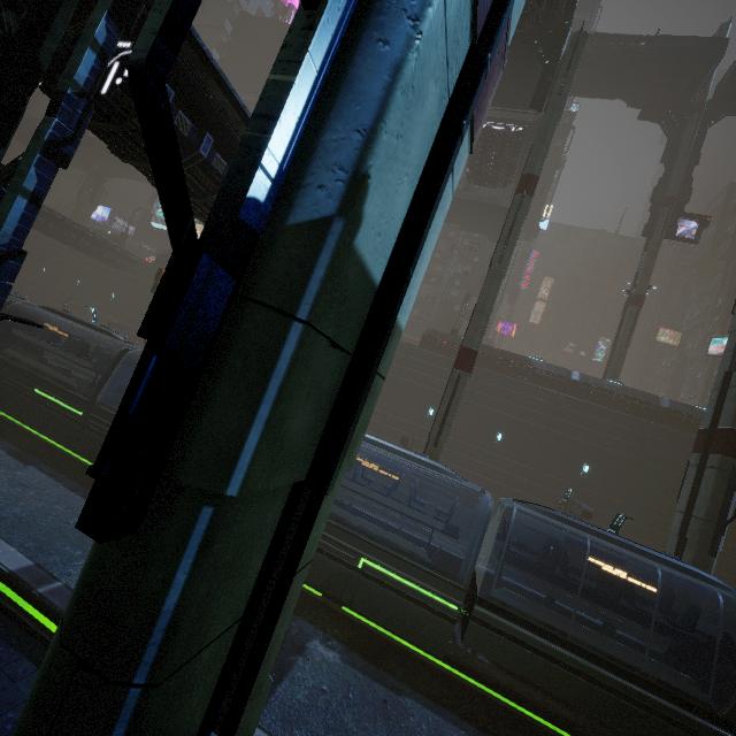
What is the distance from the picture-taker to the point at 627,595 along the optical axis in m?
10.7

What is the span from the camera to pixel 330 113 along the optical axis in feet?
5.95

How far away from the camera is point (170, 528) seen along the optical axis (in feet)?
5.57

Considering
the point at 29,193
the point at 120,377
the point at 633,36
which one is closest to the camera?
the point at 29,193

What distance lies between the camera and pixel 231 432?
1.72m

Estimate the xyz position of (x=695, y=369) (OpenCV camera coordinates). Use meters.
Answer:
(49.65, 0.26, 55.84)

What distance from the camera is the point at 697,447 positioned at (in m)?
15.6

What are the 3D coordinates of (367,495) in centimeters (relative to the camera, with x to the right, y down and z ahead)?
(-2, 433, 1253)

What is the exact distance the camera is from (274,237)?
177 cm

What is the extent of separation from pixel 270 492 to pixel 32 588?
1043cm

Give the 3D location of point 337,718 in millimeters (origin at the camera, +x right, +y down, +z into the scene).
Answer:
(-738, 8482, 8914)

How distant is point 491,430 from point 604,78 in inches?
1327

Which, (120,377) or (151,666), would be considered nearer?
(151,666)

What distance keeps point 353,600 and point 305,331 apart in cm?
1281

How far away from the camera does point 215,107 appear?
29.7ft

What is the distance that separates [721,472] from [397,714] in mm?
14227

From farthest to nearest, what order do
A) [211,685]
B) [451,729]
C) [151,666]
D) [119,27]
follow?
1. [451,729]
2. [119,27]
3. [211,685]
4. [151,666]

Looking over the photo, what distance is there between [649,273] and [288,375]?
37708 millimetres

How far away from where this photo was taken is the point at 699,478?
48.3 feet

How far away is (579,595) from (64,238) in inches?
1759

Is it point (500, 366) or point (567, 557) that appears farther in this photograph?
point (500, 366)

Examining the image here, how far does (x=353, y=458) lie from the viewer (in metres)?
3.46

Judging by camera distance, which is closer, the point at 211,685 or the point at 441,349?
the point at 211,685
